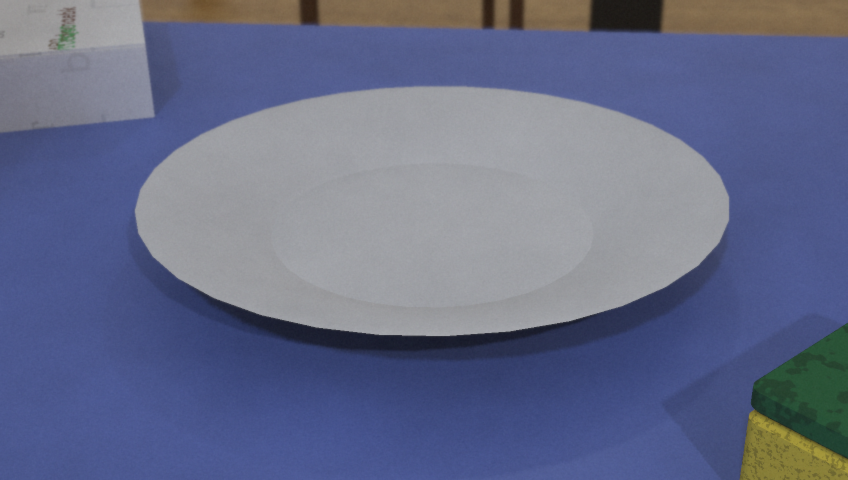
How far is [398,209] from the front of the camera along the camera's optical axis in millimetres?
333

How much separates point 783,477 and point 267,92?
11.03 inches

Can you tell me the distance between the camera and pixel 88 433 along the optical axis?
9.60 inches

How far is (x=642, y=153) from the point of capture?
342 millimetres

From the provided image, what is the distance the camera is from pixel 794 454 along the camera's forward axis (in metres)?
0.21

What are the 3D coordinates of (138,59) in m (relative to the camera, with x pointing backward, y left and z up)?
(-0.405, 0.102, 0.065)

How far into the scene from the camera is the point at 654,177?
0.33 metres

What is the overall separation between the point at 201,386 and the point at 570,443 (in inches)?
3.36

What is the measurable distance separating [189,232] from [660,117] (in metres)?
0.19

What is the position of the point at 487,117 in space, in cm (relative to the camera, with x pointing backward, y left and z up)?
(-37.5, -2.1, 4.1)

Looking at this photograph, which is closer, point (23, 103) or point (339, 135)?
point (339, 135)

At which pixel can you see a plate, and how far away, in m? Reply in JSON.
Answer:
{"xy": [432, 211], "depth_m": 0.331}

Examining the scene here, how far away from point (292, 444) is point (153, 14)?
10.998 feet

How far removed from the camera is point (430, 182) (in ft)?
1.15

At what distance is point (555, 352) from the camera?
27.0 centimetres

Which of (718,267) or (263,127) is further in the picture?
(263,127)

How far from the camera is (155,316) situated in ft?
0.94
